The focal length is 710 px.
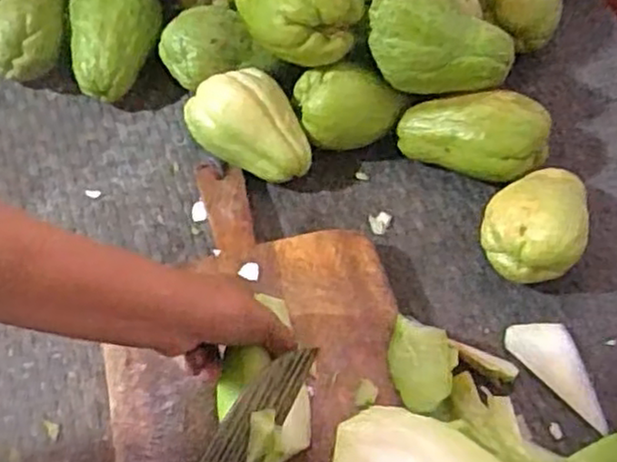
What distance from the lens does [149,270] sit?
385mm

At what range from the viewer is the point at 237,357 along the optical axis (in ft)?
1.505

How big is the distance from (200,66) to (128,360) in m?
0.291

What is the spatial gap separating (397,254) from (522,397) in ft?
0.536

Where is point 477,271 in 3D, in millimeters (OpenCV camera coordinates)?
(152, 37, 631)

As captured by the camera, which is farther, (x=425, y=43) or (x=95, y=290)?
(x=425, y=43)

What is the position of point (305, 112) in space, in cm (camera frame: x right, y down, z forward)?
(-0.2, -10.9, 64.6)

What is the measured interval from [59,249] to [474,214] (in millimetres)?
421

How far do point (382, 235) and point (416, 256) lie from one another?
1.46 inches

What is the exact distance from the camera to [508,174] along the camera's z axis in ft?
2.089

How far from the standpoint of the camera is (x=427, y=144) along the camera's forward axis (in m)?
0.657

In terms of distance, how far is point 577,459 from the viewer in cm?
50.8

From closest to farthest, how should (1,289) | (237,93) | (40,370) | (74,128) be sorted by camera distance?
(1,289), (40,370), (237,93), (74,128)

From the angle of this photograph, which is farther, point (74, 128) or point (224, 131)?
point (74, 128)

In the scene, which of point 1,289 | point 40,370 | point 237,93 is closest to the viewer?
point 1,289

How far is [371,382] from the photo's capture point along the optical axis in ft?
1.770

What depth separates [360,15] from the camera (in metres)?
0.625

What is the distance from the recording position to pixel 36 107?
2.373 feet

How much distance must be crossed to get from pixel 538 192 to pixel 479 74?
0.128 m

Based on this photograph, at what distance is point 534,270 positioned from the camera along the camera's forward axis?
57.1 centimetres

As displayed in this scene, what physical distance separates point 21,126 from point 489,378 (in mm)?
505

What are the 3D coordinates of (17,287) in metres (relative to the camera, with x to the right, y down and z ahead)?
(-0.144, 0.028, 0.352)
